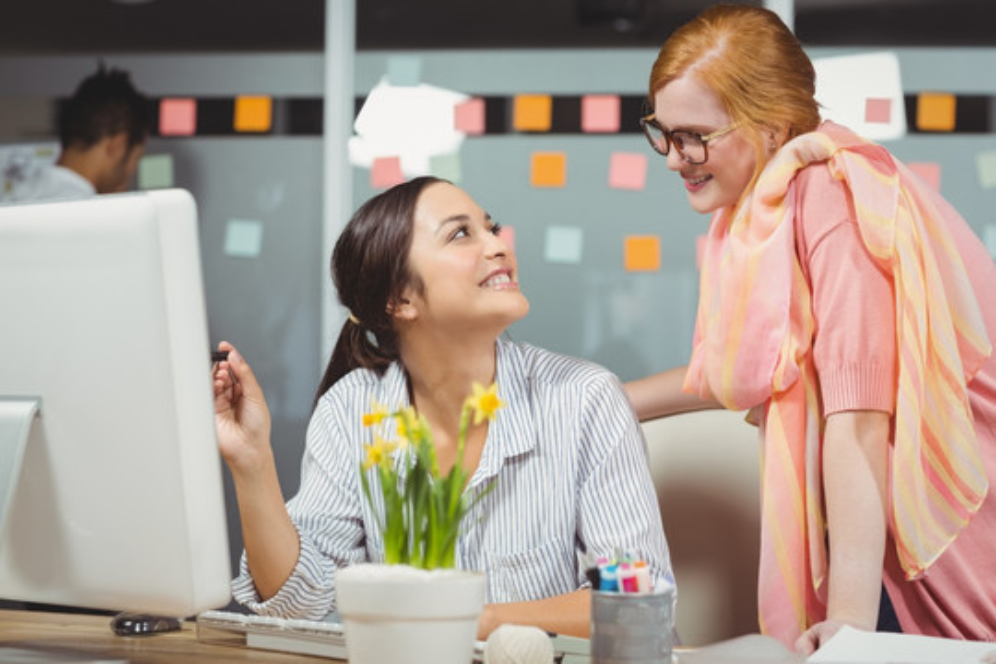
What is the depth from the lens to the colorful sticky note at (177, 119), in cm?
396.7
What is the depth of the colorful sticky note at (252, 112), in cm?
389.3
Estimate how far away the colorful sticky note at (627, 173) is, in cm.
365.0
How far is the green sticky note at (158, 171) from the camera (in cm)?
395.3
